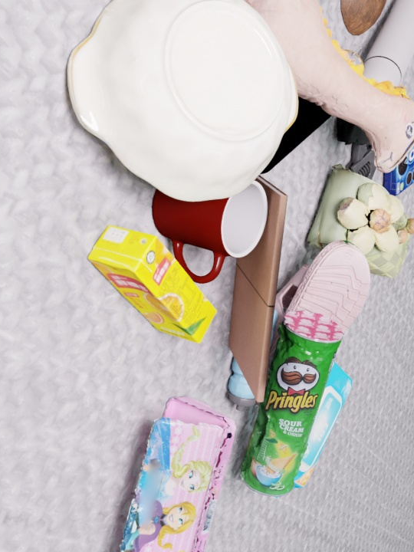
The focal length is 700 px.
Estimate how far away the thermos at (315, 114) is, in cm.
78.0
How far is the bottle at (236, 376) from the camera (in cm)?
84.1
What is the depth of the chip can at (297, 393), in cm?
83.6
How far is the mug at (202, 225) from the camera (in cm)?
66.4
